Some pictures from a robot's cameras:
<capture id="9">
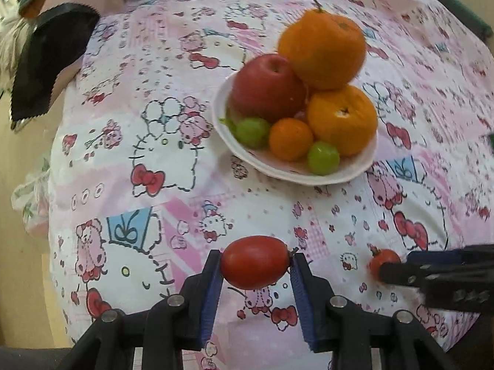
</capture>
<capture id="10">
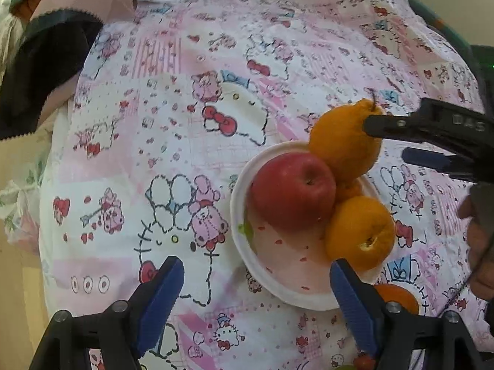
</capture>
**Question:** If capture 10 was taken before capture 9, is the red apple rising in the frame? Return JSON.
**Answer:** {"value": "yes"}

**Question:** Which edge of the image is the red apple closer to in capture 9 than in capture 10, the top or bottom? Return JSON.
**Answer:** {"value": "top"}

